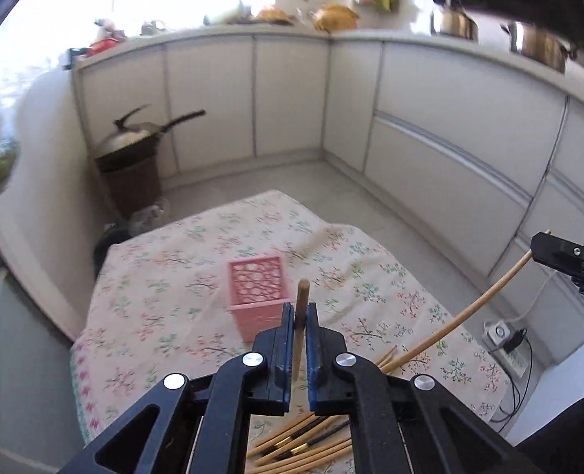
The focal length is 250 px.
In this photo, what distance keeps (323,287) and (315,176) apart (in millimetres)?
992

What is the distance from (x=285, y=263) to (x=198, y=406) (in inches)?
15.11

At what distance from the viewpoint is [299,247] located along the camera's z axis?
47.0 centimetres

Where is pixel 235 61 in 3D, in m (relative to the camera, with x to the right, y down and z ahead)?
(-0.262, -0.791, 0.911)

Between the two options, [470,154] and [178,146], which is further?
[178,146]

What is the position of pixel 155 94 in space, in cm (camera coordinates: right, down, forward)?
(-59.2, -62.2, 84.6)

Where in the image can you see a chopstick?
(299,325)

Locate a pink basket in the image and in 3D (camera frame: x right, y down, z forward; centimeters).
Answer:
(259, 295), at (-4.6, 8.0, 33.9)

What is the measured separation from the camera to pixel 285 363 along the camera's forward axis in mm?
79

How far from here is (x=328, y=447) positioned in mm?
214

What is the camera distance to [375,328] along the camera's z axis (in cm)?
34.8

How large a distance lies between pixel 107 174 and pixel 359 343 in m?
0.967

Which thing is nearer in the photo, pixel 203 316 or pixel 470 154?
pixel 203 316

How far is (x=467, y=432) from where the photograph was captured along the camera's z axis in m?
0.039

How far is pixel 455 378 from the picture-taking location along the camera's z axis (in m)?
0.269

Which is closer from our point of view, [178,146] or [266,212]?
[266,212]

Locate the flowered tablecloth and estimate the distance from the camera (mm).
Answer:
[171,293], 382 mm

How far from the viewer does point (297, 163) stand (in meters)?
1.414

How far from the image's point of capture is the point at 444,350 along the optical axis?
0.308 metres

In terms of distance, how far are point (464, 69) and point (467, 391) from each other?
32.59 inches
